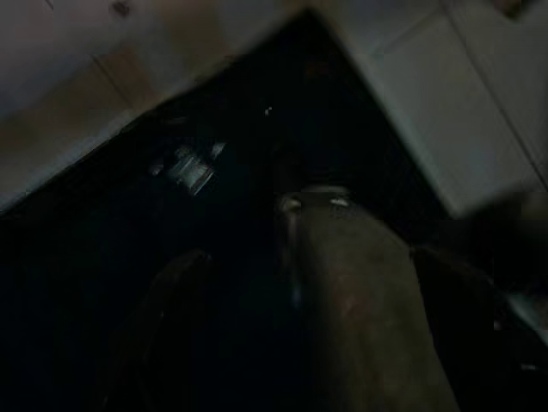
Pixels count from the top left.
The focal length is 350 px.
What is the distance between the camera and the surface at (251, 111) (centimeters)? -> around 59 centimeters
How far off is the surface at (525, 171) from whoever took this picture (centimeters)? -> around 65 centimeters
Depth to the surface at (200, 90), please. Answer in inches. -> around 23 inches
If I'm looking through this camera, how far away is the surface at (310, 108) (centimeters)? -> around 60 centimeters
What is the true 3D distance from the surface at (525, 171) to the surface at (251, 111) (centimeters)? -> around 52 centimeters
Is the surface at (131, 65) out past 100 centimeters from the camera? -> no
